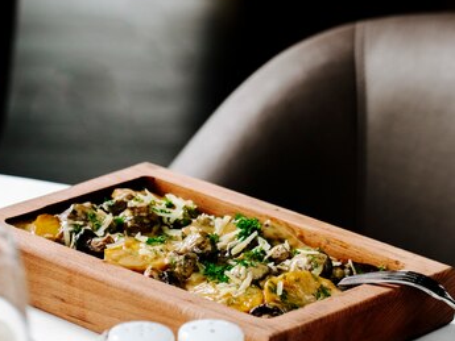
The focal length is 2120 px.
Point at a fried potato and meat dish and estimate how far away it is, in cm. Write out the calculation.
Position in the image: (199, 250)
Endpoints: (17, 224), (368, 269)
Size in pixels = √((368 - 17)² + (269 - 224)²) = 354 px
Real size ≈ 23.3 cm
Depth = focal length · real size / size in pixels = 2120 · 23.3 / 354 = 139.5 cm
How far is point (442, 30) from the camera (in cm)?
185.9
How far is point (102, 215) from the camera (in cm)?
145.3
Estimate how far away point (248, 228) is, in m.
1.422
